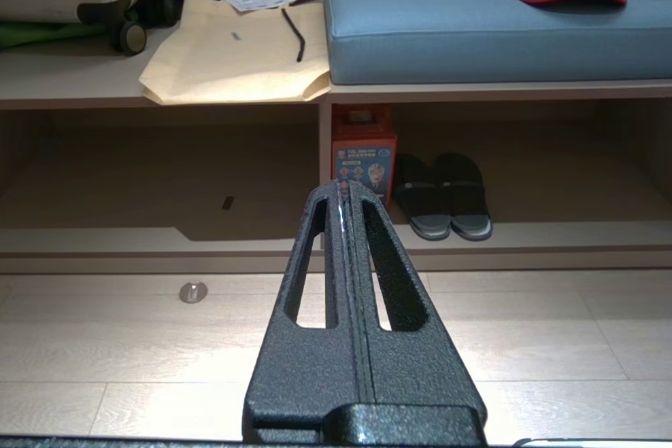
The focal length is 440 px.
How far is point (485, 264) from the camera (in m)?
0.94
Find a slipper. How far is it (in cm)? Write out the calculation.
Pixel: (415, 188)
Edge pixels: (398, 204), (440, 189)
Apparent size = √((440 − 398)² + (204 − 189)²) = 45 px
Physical size ≈ 10.0 cm
Distance = focal length × physical size / apparent size = 440 × 10.0 / 45 = 97.8 cm
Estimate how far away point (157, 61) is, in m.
0.72
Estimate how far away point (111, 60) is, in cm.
80.2
